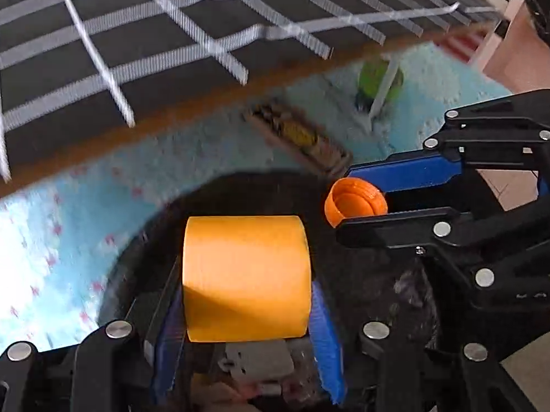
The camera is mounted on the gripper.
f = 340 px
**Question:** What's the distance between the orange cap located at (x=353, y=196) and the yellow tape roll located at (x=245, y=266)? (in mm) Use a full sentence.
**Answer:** The orange cap located at (x=353, y=196) and the yellow tape roll located at (x=245, y=266) sit about 79 mm from each other.

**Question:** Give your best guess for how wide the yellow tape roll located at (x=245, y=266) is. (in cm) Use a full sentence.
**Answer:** The breadth of the yellow tape roll located at (x=245, y=266) is about 3.9 cm.

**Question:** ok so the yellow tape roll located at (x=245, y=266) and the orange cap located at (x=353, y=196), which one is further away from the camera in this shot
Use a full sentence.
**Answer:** Out of the yellow tape roll located at (x=245, y=266) and the orange cap located at (x=353, y=196), the one further from the camera is the orange cap.

